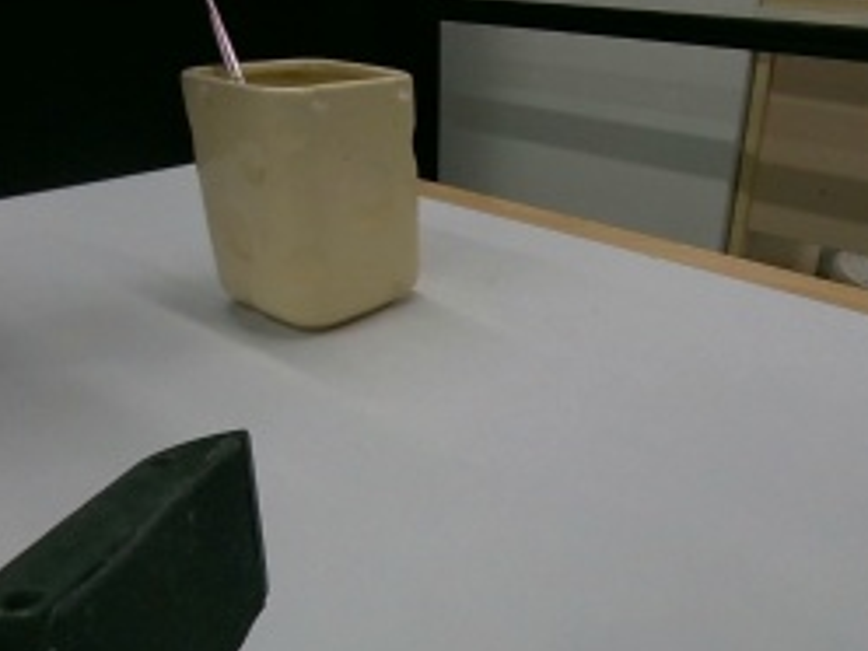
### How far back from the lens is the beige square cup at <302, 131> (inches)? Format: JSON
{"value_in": 12.2}

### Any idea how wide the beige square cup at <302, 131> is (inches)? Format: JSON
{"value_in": 3.8}

